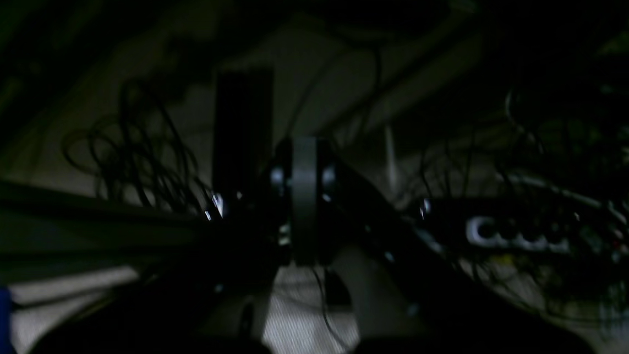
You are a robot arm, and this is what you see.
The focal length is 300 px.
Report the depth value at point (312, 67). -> 51.1 centimeters.
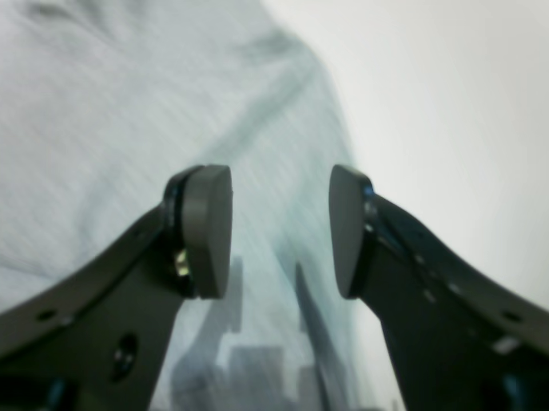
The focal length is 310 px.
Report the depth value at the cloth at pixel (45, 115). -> 26.8 centimeters.
